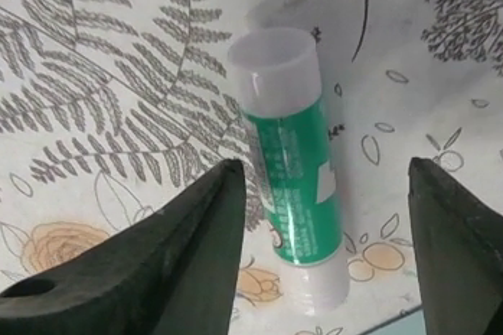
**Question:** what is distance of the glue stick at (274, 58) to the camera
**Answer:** Its depth is about 137 mm.

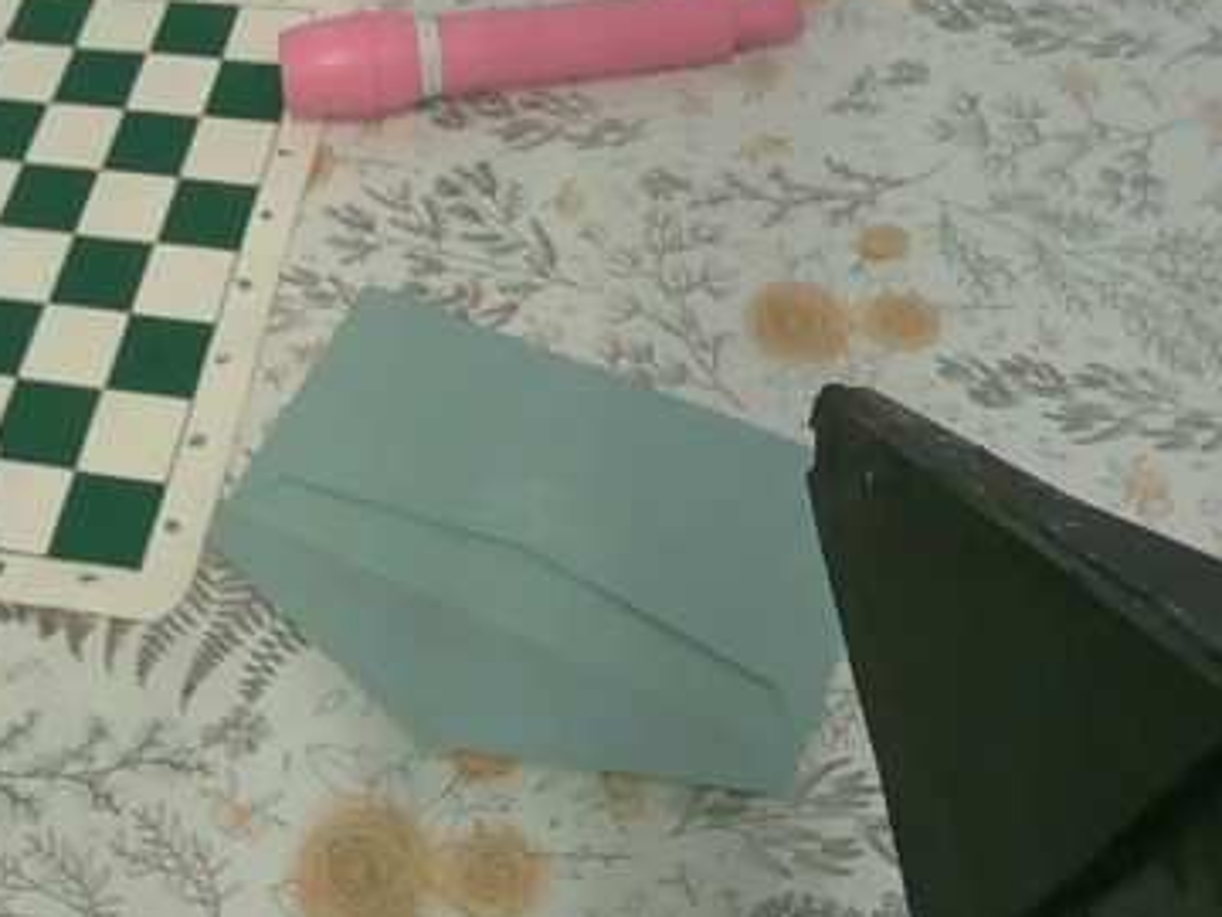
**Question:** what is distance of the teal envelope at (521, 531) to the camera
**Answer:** Its depth is about 530 mm.

